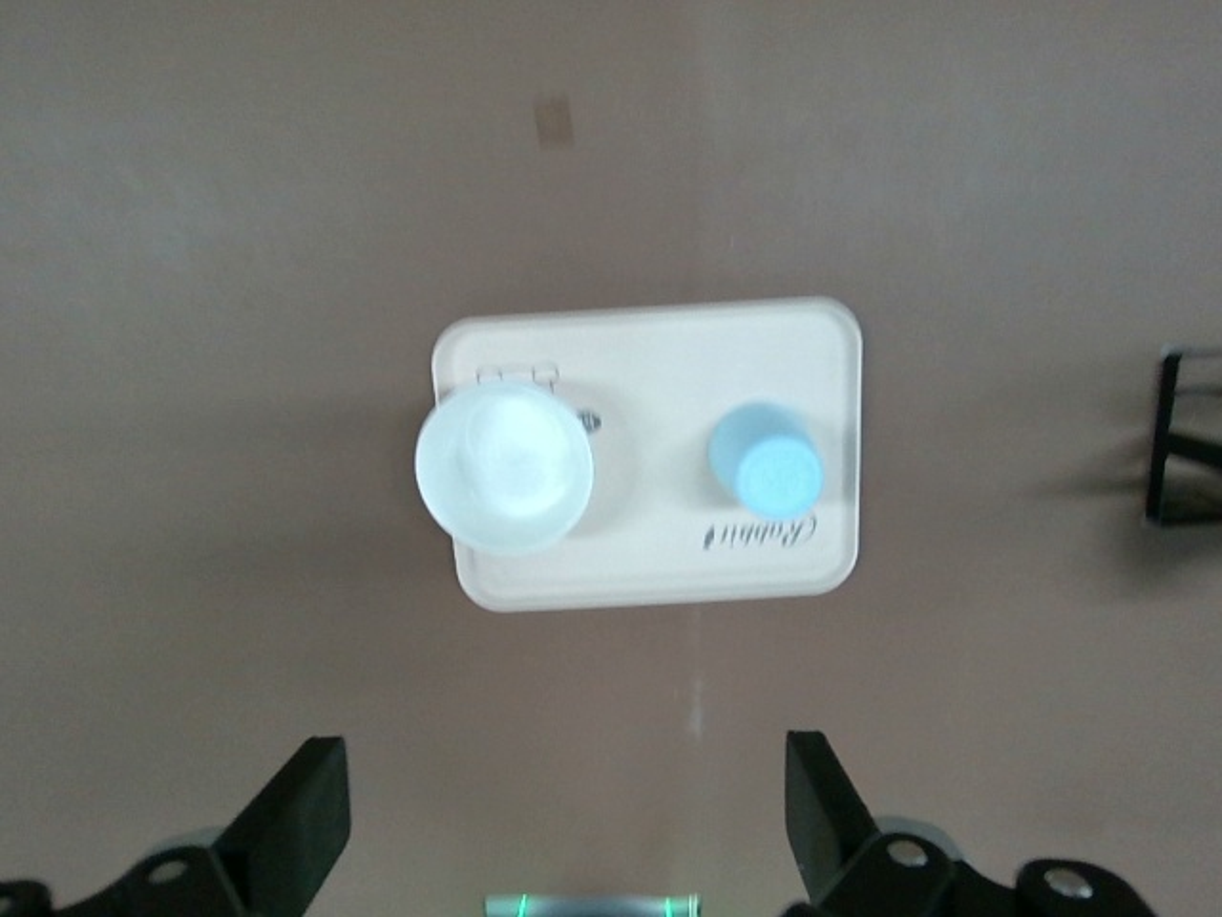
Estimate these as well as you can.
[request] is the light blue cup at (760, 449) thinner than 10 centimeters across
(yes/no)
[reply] yes
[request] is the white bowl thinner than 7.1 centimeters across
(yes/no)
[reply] no
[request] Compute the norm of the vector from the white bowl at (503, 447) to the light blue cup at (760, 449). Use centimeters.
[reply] It comes to 18.9 centimeters.
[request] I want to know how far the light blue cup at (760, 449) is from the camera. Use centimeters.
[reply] Around 44.6 centimeters.
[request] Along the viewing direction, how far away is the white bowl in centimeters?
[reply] Maybe 53.3 centimeters.
